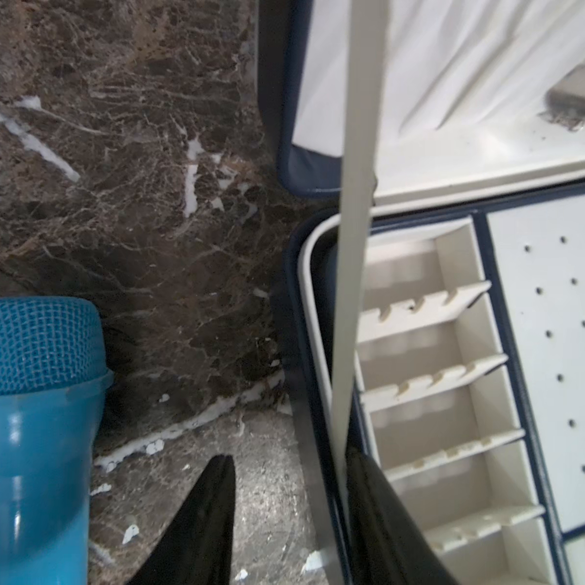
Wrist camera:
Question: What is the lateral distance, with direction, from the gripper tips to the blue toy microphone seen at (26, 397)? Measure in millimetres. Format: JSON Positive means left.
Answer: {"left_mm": 86}

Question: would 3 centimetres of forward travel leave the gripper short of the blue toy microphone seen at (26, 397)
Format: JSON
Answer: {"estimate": false}

